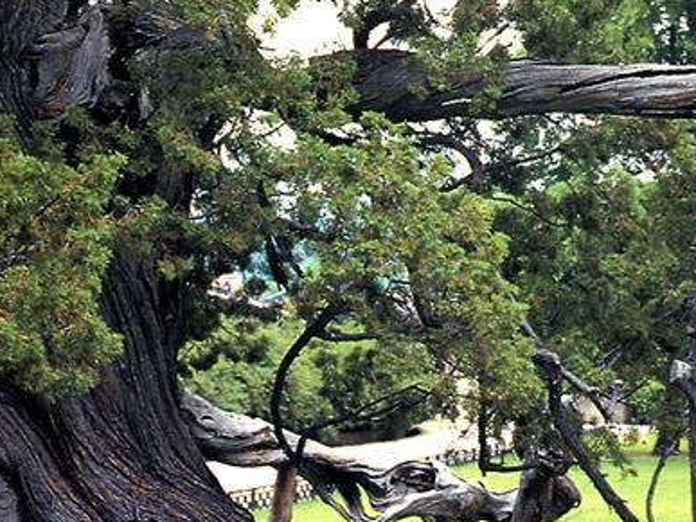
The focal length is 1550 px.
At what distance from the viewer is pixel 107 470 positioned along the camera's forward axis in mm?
9770

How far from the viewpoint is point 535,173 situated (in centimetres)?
1152

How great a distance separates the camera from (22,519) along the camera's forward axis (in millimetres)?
9578

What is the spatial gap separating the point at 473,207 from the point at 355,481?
4298mm

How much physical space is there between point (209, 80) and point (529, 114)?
7.86 ft

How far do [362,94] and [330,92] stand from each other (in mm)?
957

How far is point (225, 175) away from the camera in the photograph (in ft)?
30.4

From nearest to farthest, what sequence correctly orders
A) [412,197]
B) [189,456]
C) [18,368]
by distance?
[18,368], [412,197], [189,456]

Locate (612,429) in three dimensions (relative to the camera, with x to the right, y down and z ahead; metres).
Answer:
(1.78, 1.13, 10.39)

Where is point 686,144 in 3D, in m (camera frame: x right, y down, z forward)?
(2.41, -0.83, 10.94)

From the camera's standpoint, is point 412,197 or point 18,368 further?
point 412,197

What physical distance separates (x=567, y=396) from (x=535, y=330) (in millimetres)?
683

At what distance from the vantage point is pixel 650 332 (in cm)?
1100

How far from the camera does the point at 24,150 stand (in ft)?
31.4

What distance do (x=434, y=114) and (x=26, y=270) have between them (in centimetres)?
409

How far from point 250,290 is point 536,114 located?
270 cm

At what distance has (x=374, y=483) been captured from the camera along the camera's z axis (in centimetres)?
1277

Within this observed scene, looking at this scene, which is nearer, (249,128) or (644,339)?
(249,128)

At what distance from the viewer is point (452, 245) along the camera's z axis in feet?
28.7

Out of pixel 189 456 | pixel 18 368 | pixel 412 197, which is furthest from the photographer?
pixel 189 456

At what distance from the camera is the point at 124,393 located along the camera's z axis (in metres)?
10.0

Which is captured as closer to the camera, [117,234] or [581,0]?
[117,234]

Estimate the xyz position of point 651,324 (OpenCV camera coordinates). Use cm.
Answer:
(217, 46, 1099)
